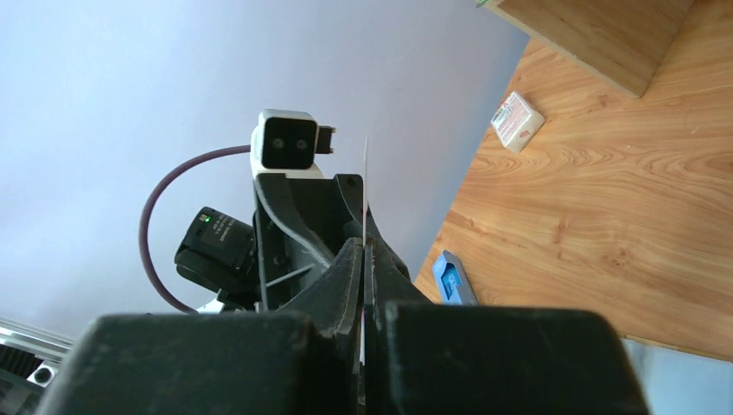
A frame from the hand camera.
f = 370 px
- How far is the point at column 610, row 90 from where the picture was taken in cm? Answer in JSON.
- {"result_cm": 46.6}
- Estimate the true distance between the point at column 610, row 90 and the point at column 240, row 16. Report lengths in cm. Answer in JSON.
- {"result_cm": 63.3}
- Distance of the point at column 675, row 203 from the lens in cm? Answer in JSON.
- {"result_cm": 32.6}
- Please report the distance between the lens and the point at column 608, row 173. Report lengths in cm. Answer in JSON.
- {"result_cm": 41.2}
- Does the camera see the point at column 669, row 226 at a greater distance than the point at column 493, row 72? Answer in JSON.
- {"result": false}
